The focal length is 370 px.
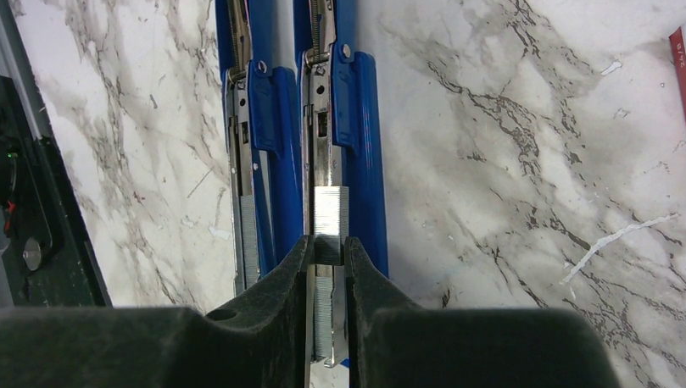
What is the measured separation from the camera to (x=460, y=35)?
15.9cm

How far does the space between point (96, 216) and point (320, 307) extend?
24.4 centimetres

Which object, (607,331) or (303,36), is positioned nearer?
(607,331)

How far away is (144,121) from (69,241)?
148 millimetres

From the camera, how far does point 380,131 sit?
175 mm

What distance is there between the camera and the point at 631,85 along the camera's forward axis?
13.0 centimetres

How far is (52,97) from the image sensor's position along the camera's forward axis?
0.335m

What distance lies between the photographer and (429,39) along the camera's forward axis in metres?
0.166

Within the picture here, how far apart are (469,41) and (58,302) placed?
385 mm

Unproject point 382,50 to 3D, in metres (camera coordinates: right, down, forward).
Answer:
(0.019, -0.069, 0.177)

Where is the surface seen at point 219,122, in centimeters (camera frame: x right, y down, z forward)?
(-7.7, -4.5, 23.1)

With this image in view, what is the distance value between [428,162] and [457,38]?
55 mm

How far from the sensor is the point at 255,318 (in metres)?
0.069

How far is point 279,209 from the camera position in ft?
0.596

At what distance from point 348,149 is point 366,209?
29mm

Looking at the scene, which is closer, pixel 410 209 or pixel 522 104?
pixel 522 104

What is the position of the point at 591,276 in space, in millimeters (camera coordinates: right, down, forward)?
(94, 31, 136)

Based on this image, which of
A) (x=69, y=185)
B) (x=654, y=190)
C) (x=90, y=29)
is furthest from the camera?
(x=69, y=185)

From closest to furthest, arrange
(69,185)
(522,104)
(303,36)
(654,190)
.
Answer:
(654,190) < (522,104) < (303,36) < (69,185)

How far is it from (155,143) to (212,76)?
6.9 centimetres

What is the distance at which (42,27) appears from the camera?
34.2 centimetres

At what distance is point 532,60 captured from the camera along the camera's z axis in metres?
0.146
